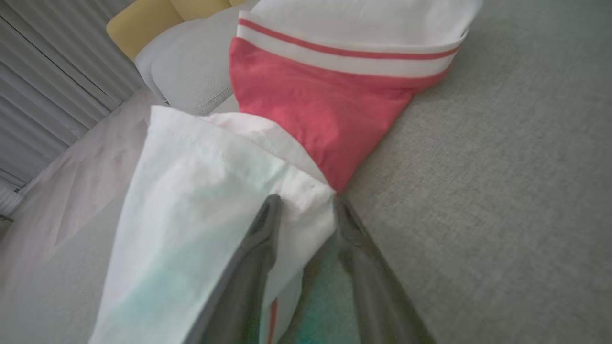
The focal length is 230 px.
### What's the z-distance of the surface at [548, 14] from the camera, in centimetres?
Approx. 14.7 centimetres

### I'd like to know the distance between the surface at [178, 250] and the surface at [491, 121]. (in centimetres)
Approx. 16.1 centimetres

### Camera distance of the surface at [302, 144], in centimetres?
Approx. 11.9 centimetres

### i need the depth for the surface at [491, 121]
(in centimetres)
Approx. 12.1 centimetres

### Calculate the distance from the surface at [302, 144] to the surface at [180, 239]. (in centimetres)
Approx. 6.9 centimetres

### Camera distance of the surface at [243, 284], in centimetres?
Approx. 6.8 centimetres

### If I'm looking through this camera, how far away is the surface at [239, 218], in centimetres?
Approx. 9.7 centimetres

